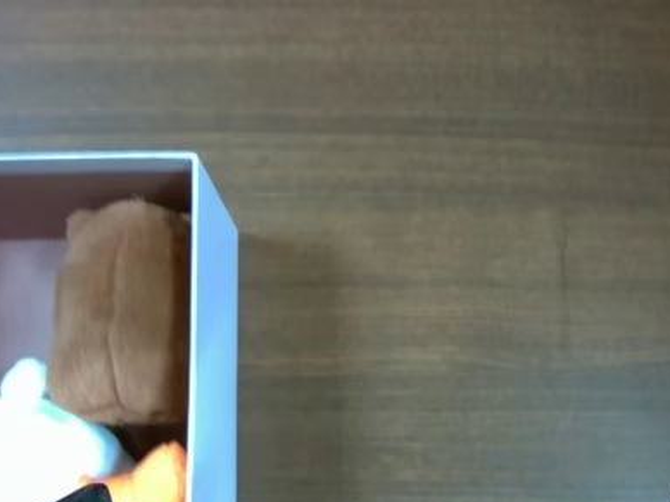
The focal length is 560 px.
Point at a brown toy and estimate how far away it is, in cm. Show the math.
Position in the image: (118, 368)
Opposite edges: (117, 425), (121, 201)
Span in the image = √((121 - 117)² + (425 - 201)²) = 224 px
Real span ≈ 10.1 cm
Depth = focal length × real span / span in the image = 560 × 10.1 / 224 = 25.2 cm
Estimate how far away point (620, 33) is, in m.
0.387
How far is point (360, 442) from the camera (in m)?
0.307
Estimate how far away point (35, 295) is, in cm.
31.2
